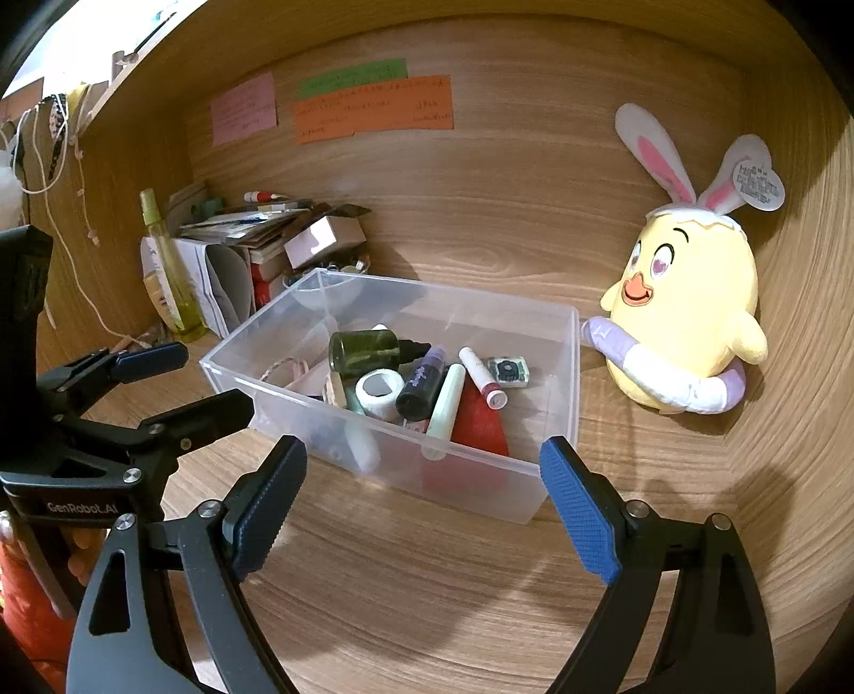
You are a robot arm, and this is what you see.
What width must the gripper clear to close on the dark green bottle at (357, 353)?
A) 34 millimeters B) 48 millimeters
A) 34 millimeters
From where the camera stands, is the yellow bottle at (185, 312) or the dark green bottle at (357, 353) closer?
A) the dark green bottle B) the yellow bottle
A) the dark green bottle
